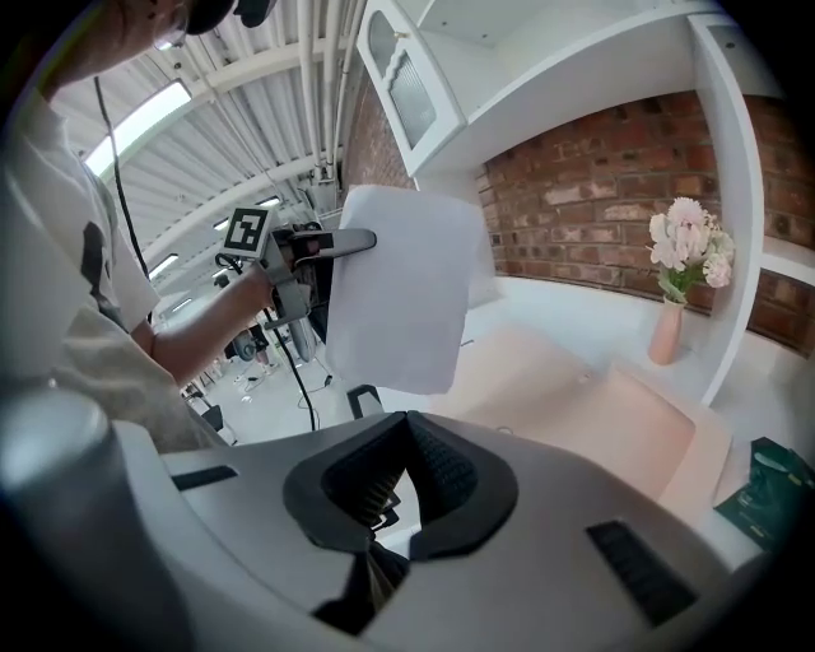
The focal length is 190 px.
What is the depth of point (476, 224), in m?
0.229
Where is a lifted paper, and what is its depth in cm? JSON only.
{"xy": [400, 287], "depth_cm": 25.0}
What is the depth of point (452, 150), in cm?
39.8
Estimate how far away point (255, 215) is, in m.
0.171
